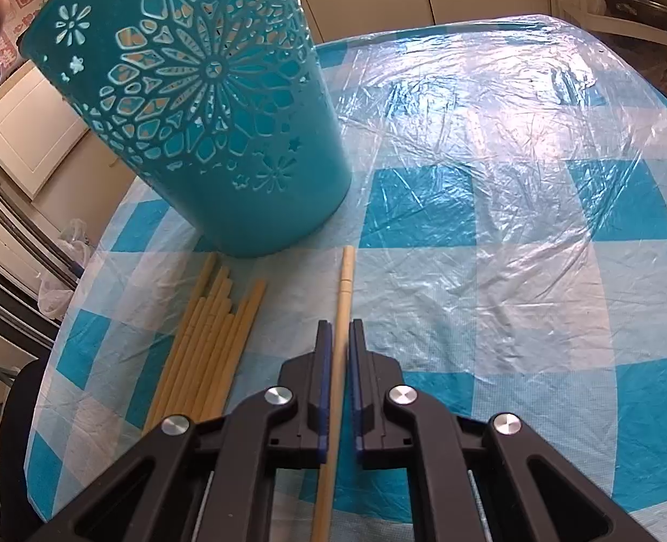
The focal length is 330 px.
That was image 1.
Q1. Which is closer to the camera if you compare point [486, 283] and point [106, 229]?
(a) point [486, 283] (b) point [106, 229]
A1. a

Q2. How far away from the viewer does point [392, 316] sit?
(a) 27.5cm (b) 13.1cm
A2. b

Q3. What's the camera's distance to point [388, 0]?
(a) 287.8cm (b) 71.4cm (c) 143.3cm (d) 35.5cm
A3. b

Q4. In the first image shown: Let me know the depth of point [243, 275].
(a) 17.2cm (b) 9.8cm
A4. a

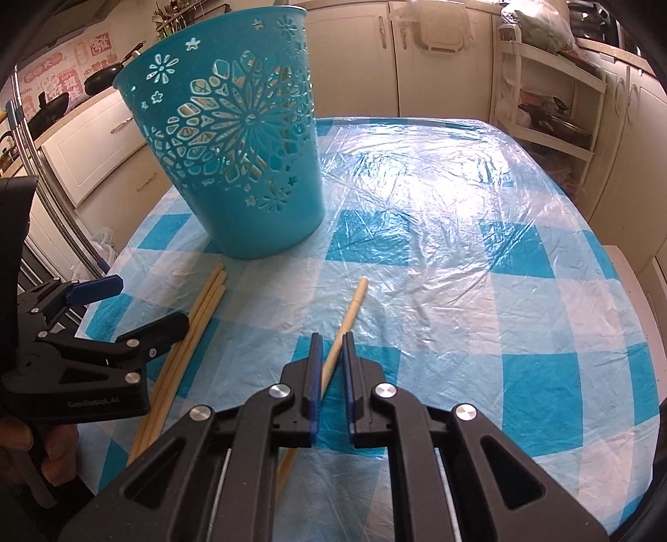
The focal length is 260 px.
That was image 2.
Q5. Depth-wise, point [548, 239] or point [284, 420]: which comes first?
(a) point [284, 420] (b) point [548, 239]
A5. a

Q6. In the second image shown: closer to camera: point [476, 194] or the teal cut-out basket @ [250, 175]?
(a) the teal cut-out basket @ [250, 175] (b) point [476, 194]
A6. a

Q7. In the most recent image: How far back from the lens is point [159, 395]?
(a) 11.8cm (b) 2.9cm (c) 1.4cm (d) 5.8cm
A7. a

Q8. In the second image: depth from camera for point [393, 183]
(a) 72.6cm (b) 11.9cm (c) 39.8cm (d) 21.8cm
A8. d

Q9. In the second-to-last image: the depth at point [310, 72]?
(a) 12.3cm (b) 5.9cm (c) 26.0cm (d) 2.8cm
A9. a

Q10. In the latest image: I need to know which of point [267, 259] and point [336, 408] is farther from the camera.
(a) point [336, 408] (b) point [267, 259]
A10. b

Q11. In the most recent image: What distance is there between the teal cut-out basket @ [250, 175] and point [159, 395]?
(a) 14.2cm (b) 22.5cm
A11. a

